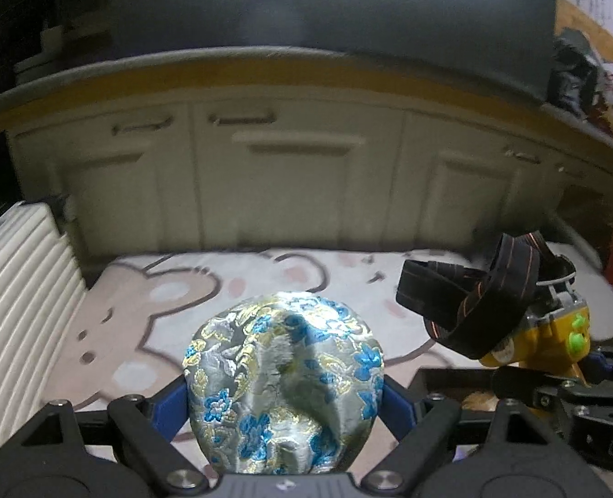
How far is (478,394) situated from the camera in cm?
36.3

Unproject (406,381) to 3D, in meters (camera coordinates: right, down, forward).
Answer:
(0.136, 0.173, 0.413)

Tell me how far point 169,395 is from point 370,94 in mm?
503

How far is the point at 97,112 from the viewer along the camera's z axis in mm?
445

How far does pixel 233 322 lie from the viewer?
134mm

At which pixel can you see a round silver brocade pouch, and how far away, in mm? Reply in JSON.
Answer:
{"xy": [286, 383], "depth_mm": 117}

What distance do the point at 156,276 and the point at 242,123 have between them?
0.300 metres

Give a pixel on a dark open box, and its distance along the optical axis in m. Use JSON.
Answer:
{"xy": [445, 379], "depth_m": 0.364}

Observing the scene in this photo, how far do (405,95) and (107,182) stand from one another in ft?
1.723

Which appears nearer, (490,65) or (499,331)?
(499,331)

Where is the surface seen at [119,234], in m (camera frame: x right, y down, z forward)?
(-0.362, -0.039, 0.589)

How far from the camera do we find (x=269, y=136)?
531mm

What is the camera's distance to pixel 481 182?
23.87 inches

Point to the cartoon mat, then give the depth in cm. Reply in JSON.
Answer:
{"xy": [212, 297], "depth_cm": 51.9}

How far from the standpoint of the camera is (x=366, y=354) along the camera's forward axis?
0.422ft

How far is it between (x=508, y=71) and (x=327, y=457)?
0.613 m

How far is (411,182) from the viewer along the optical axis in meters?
0.602

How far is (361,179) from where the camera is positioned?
591mm

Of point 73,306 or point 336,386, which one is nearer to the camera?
point 336,386

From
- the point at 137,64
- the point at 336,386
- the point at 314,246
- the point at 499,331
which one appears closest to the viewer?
the point at 336,386
